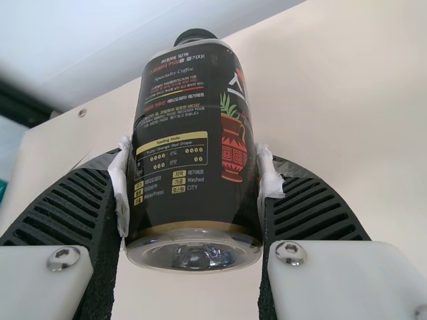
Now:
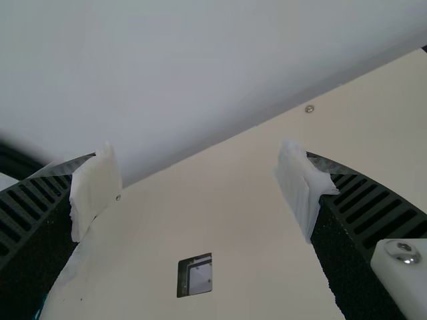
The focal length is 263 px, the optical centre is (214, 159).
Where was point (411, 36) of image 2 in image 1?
out of view
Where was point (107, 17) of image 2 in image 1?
out of view
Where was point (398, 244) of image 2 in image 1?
on the gripper
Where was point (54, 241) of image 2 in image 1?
on the gripper
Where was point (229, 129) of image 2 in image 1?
[260, 10]
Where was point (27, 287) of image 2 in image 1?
on the gripper
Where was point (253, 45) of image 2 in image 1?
out of view
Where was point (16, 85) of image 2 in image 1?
out of view
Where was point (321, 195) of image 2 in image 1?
on the gripper
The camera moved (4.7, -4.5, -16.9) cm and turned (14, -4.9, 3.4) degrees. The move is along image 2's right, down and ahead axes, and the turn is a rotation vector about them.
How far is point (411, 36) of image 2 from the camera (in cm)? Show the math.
In image 1: out of view, so can't triangulate
Depth ≈ 38.3 cm
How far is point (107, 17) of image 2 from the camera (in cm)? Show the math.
In image 1: out of view, so can't triangulate
Depth ≈ 36.4 cm
